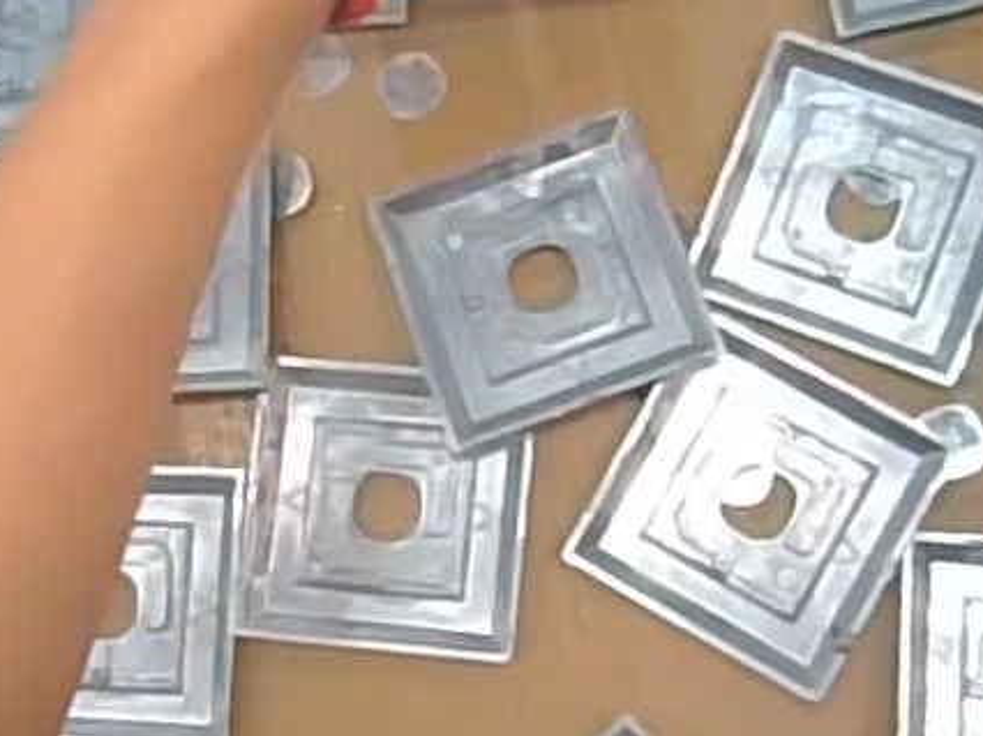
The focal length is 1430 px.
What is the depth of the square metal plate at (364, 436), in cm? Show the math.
Edges: (396, 364), (368, 650)
Real span: about 9.2 cm
Apparent span = sqrt((396 - 368)^2 + (650 - 364)^2) = 287 px
Depth = focal length * real span / apparent span = 1430 * 9.2 / 287 = 45.8 cm
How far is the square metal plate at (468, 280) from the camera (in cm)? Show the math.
Edges: (408, 329), (677, 225)
Real span: about 9.2 cm
Apparent span = sqrt((677 - 408)^2 + (329 - 225)^2) = 288 px
Depth = focal length * real span / apparent span = 1430 * 9.2 / 288 = 45.7 cm
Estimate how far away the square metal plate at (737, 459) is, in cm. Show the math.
Edges: (630, 427), (893, 574)
Real span: about 9.4 cm
Apparent span = sqrt((893 - 630)^2 + (574 - 427)^2) = 301 px
Depth = focal length * real span / apparent span = 1430 * 9.4 / 301 = 44.7 cm
